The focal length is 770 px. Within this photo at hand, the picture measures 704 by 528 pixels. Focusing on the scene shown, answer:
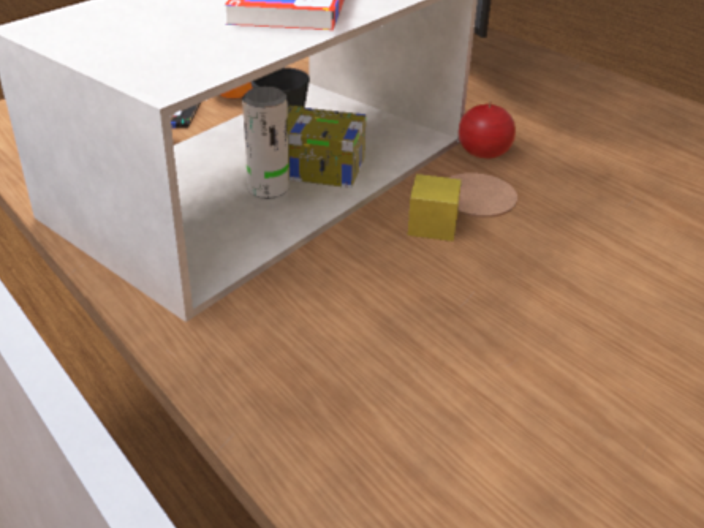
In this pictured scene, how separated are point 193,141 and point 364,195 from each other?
0.909 feet

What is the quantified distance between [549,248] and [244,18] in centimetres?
43.9

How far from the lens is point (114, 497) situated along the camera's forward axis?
327mm

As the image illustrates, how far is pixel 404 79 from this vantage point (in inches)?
43.69

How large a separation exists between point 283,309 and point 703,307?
44.3 cm

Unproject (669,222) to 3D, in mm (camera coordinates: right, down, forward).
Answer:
(392, -53, 958)

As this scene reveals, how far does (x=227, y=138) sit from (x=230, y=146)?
25 millimetres

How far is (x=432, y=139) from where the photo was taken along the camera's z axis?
109.4 cm

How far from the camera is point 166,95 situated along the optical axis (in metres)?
0.664

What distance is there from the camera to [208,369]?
74.0cm

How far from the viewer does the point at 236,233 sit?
35.43 inches

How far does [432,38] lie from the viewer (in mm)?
1043

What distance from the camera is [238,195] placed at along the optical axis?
966 mm

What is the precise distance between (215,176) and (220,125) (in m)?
0.146

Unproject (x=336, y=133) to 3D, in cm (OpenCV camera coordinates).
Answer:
(-2.0, -16.6, 95.9)

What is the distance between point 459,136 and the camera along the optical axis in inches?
41.65

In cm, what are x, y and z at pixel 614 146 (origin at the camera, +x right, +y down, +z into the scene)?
(38.0, -17.2, 111.1)
